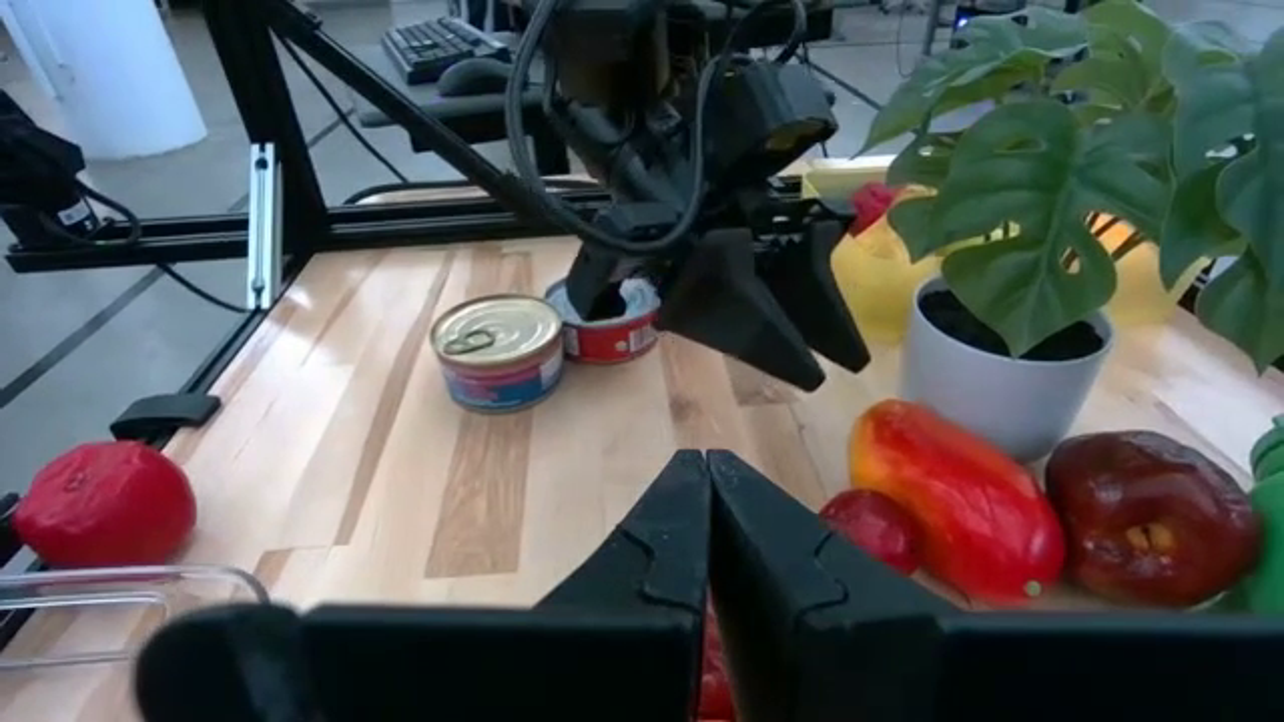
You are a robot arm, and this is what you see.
From this photo, how wide is the orange-and-red mango-shaped toy fruit at (919, 460) in millimeters? Roughly is fine. Spell it out.
Fifty-one millimetres.

Give an estimate of the overall length of the orange-and-red mango-shaped toy fruit at (919, 460). Answer in millimeters. Roughly is fine. Spell it out.
One hundred ten millimetres.

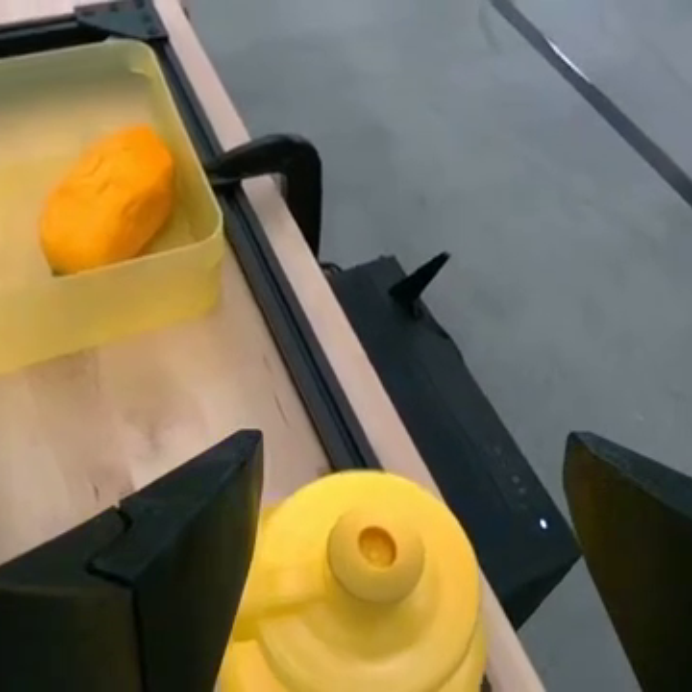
From this photo, how wide is the yellow fruit in millimeters? Roughly is fine. Spell it out.
Fifty-eight millimetres.

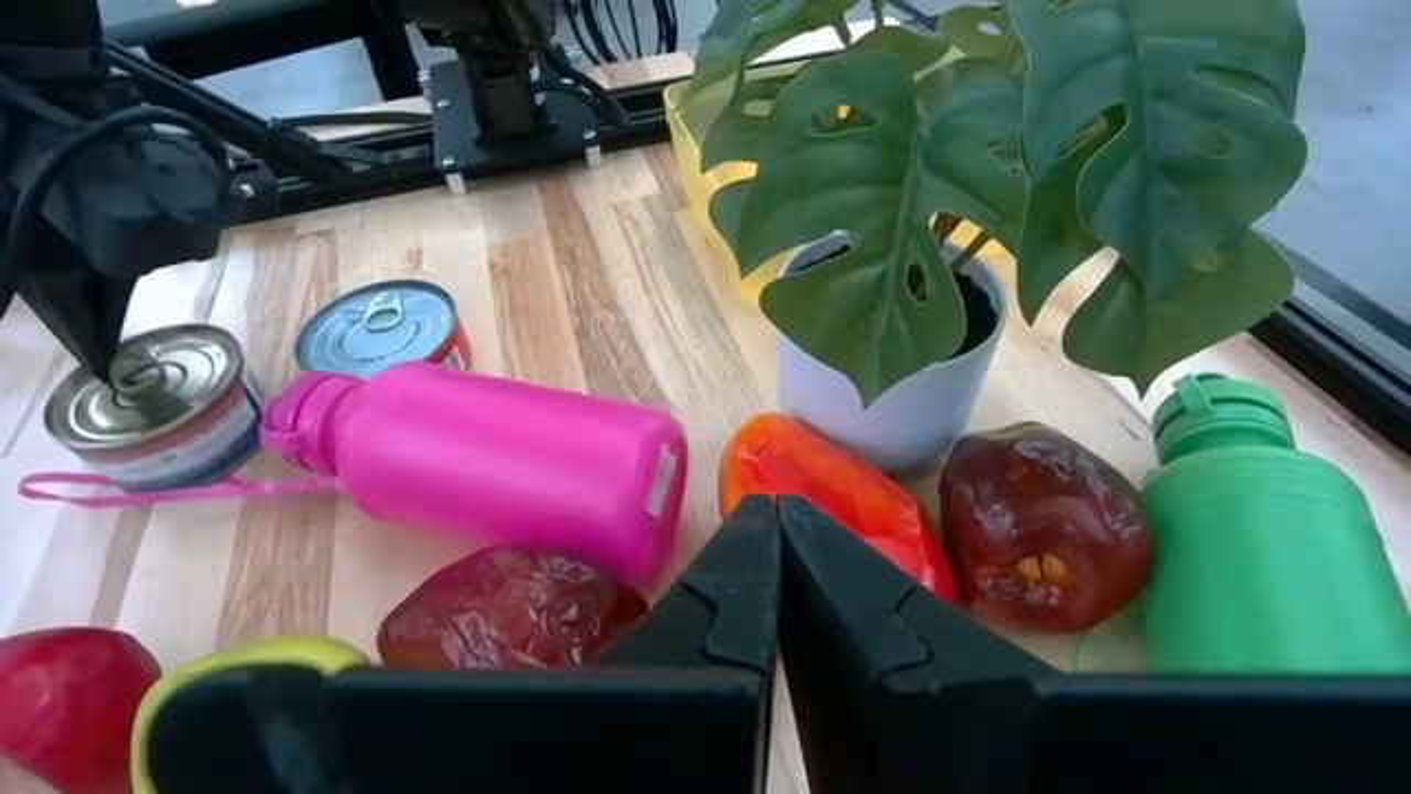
From this photo, how wide is the pink bottle in millimeters? Roughly is fine. Spell it out.
Sixty-five millimetres.

